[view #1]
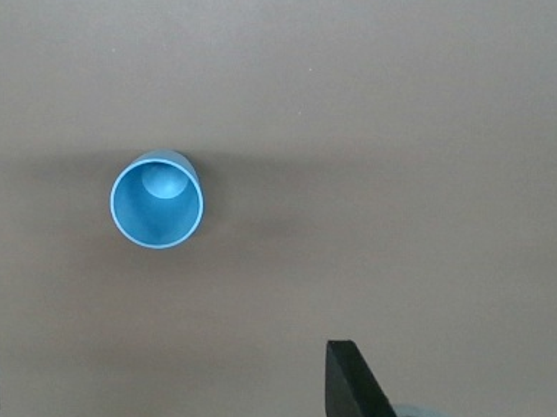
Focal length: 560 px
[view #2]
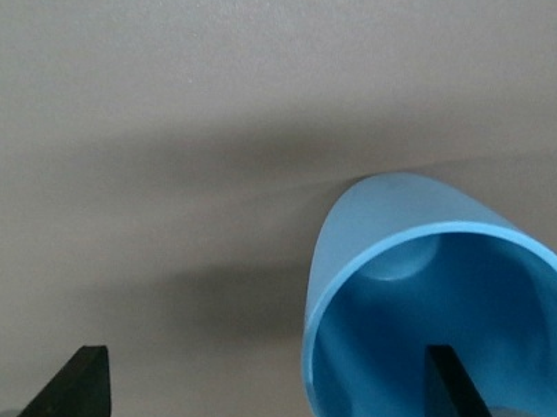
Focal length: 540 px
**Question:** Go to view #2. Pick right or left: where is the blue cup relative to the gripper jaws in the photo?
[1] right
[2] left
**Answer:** 1

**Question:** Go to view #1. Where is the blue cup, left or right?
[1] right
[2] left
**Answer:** 2

